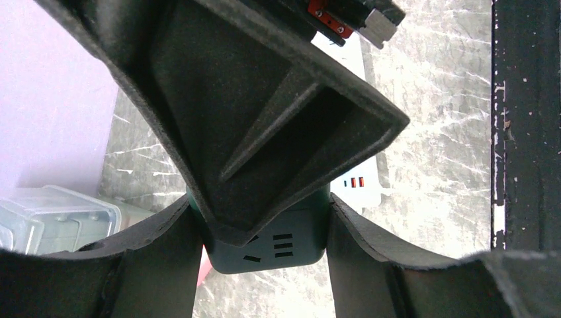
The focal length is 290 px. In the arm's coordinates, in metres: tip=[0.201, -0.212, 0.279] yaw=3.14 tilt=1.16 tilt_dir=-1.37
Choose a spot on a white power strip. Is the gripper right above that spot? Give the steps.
White power strip: pixel (361, 195)
Where the gripper would land: (360, 214)
Gap right in the picture ≈ 0.006 m
Gap up in the picture ≈ 0.023 m
Picture right, in the arm's axes = (cos(yaw), sin(yaw)) = (cos(3.14), sin(3.14)) = (-1.000, 0.002)
Picture up, in the arm's axes = (-sin(yaw), cos(yaw)) = (-0.002, -1.000)
Move = gap right * picture right + gap up * picture up = 0.006 * (-1.000, 0.002) + 0.023 * (-0.002, -1.000) = (-0.006, -0.023) m
Goal = tip + move = (0.201, -0.212) + (-0.006, -0.023) = (0.195, -0.235) m
Distance to move = sqrt((-0.006)^2 + (-0.023)^2) = 0.024 m
Lined up (within 0.02 m)? 0.024 >= 0.02, so no
